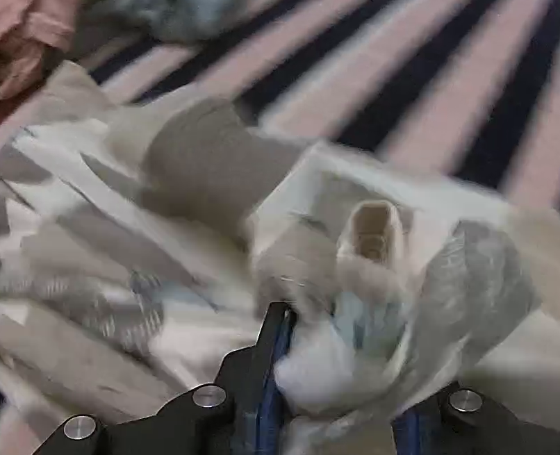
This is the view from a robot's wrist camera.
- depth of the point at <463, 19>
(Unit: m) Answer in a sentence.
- Seen from the camera, the point at <463, 19> lies at a depth of 0.290m.
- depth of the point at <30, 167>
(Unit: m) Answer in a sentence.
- Seen from the camera, the point at <30, 167> lies at a depth of 0.205m.
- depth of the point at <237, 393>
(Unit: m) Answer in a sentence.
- Seen from the camera, the point at <237, 393> lies at a depth of 0.085m.
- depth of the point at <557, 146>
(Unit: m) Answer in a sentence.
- Seen from the camera, the point at <557, 146> lies at a depth of 0.209m.
